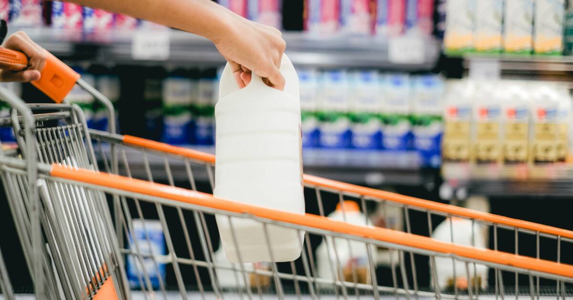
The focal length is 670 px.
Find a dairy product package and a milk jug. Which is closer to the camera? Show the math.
Dairy product package: pixel (427, 118), depth ≈ 145.6 cm
Milk jug: pixel (259, 163), depth ≈ 91.3 cm
Depths: 91.3 < 145.6
Answer: milk jug
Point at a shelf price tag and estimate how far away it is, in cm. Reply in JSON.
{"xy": [151, 45], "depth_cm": 138.2}
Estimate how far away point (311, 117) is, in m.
1.468
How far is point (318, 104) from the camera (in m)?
1.471
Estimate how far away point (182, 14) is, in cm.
83.9
